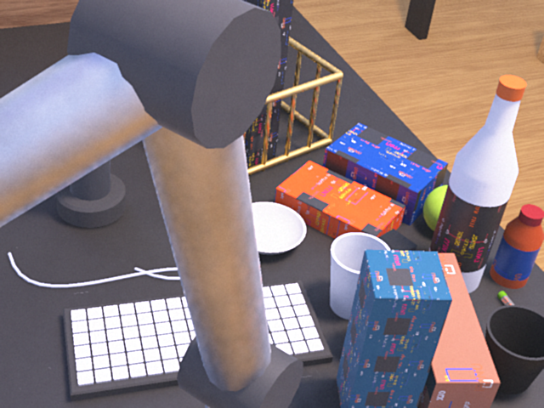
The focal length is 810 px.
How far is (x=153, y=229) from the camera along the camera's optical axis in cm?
112.2

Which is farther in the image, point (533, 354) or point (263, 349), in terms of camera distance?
point (533, 354)

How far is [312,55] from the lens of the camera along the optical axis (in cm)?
127.7

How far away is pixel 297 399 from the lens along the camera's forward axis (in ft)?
3.013

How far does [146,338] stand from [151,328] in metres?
0.017

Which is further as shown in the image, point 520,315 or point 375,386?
point 520,315

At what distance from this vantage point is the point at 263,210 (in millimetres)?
1151

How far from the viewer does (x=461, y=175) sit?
979 mm

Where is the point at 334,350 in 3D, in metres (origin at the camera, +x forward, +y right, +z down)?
(0.981, 0.075, 0.177)

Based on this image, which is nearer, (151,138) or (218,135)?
(218,135)

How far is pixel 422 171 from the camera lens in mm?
1181

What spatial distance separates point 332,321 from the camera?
1.018 meters

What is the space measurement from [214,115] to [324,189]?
0.744 meters

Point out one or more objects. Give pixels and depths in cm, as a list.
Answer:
- cup (519,340): 97.9 cm
- box (387,167): 118.0 cm

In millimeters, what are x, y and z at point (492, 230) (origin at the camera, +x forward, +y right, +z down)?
(1015, 275, 33)

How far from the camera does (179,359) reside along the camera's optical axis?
93.1cm

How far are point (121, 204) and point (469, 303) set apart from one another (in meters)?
0.483

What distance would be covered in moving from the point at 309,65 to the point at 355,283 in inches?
25.76
